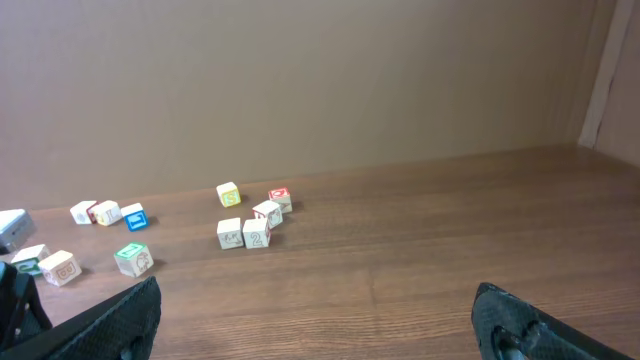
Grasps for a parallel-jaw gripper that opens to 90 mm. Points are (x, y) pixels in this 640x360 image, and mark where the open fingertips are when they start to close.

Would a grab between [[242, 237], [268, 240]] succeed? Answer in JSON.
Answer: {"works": false, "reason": "blocked"}

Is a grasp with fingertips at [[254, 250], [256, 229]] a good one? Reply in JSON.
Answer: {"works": true}

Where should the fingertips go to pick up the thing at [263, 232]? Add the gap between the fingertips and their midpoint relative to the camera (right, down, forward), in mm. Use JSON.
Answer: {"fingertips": [[245, 253], [279, 228]], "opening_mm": 66, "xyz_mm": [-73, 83, 445]}

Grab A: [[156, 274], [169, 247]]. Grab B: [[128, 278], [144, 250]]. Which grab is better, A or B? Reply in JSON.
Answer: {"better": "B", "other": "misses"}

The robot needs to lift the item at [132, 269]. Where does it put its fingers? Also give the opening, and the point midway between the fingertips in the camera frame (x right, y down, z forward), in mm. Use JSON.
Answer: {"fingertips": [[106, 281], [161, 248]], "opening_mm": 75, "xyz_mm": [-239, 112, 426]}

